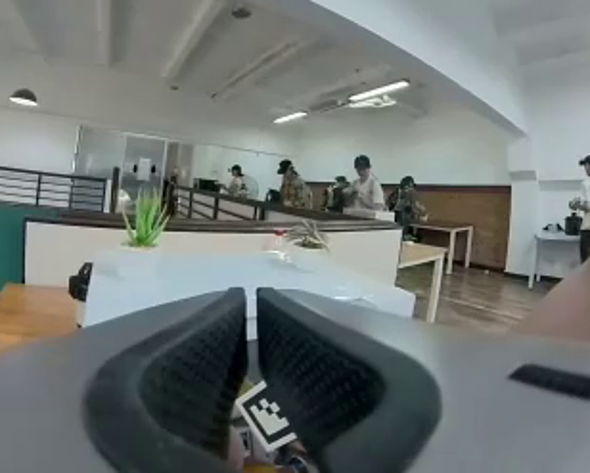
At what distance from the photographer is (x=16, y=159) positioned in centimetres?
393.5

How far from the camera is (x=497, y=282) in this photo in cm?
403.1

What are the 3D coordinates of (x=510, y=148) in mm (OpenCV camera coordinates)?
(3345, -1126, 3903)

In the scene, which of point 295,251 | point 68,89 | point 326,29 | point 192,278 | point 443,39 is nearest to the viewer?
point 192,278

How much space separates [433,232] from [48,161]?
733.6 cm

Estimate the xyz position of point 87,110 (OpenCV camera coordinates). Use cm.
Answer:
(-404.0, -227.8, 432.7)

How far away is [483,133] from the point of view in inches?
169.85

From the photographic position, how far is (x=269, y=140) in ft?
17.392

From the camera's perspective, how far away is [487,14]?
2610mm

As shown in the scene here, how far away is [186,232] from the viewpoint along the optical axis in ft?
3.278

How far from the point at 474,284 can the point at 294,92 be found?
4488 mm

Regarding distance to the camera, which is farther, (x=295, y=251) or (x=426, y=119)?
(x=426, y=119)

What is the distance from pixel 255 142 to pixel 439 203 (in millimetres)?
3618

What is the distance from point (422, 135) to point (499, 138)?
1345 mm

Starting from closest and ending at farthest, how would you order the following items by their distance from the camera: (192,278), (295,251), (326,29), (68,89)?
(192,278), (295,251), (326,29), (68,89)

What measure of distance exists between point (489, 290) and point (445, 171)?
7.101ft

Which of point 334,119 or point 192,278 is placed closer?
point 192,278

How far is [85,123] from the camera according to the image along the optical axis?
441.5 centimetres

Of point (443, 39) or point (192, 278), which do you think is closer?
point (192, 278)

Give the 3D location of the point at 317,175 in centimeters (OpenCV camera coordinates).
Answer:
(49.2, -129.4, 617.4)

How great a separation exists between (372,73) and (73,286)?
510.0cm

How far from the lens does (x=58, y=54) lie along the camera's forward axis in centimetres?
360.3

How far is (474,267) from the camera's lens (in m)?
4.804
